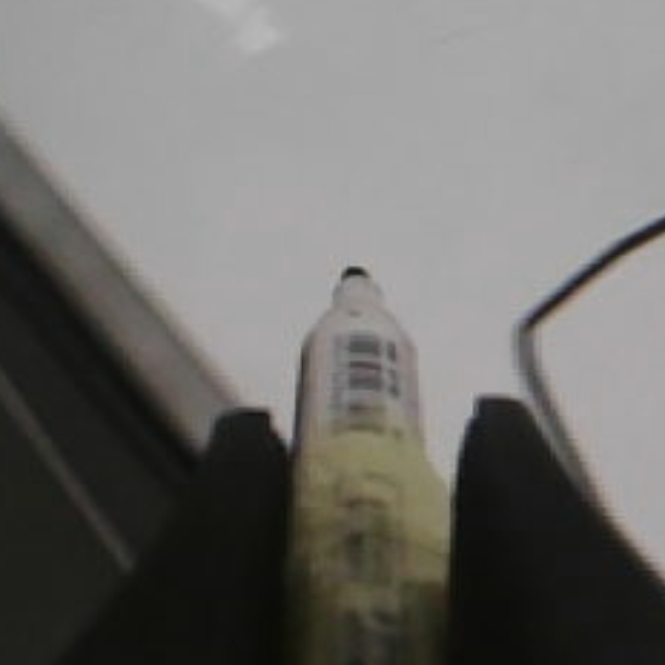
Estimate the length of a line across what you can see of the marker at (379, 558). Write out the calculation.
Actual size: about 1.1 cm
Opposite edges: (290, 560), (444, 558)
Size in the image = sqrt((444 - 290)^2 + (560 - 558)^2) = 154 px
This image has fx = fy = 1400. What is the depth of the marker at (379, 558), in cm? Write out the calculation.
Depth = focal length * actual size / size in the image = 1400 * 1.1 / 154 = 10.0 cm
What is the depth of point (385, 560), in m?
0.092
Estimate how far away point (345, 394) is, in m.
0.108
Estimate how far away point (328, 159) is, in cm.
41.4
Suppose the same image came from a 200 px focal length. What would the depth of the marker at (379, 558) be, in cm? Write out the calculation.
Depth = focal length * actual size / size in the image = 200 * 1.1 / 154 = 1.4 cm
